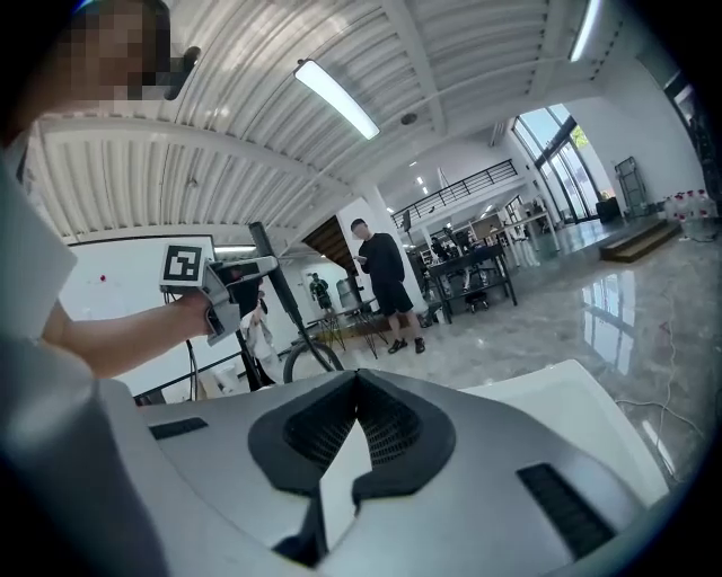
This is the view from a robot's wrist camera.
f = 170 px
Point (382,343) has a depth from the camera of 2.64 m.
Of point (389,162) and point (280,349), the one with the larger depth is point (280,349).
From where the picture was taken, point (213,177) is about 1.58 m away.
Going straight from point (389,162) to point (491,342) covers 3.05 m.
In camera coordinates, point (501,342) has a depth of 1.31 m.
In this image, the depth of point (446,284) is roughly 2.65 m.
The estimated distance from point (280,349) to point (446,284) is 4.21 m.
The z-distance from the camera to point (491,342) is 1.40 m.
